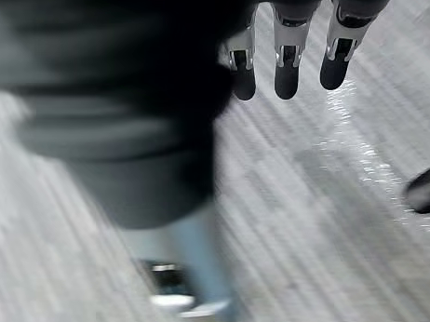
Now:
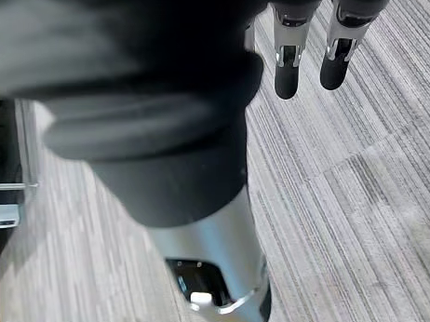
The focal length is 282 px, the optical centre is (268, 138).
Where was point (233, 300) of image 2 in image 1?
moved
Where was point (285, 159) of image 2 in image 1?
hidden
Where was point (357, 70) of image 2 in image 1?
hidden
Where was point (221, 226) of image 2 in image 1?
on the gripper
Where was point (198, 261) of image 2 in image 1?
on the gripper
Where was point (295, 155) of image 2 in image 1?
hidden
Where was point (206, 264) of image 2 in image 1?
on the gripper
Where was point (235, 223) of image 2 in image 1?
on the gripper
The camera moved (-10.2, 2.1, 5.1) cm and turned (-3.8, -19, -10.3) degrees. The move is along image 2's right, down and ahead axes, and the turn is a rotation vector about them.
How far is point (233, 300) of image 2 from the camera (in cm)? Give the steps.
Match in image 1: it moved, so can't triangulate
Estimated depth ≈ 9.7 cm
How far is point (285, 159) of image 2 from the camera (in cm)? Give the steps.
Match in image 1: hidden, so can't triangulate
Estimated depth ≈ 67.5 cm
